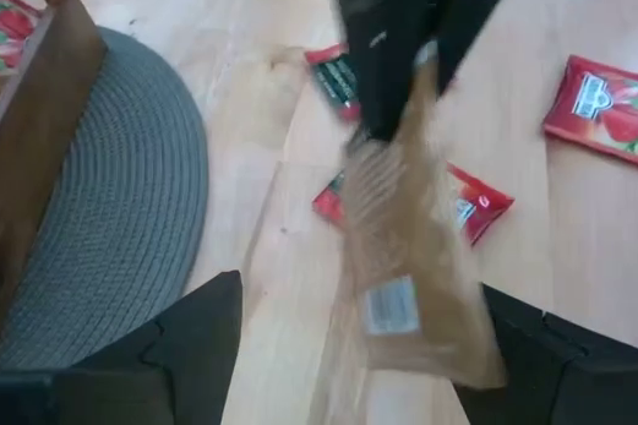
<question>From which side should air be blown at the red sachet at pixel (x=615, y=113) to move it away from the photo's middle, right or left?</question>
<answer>left</answer>
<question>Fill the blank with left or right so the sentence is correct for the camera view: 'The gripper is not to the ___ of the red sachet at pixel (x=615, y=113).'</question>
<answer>right</answer>
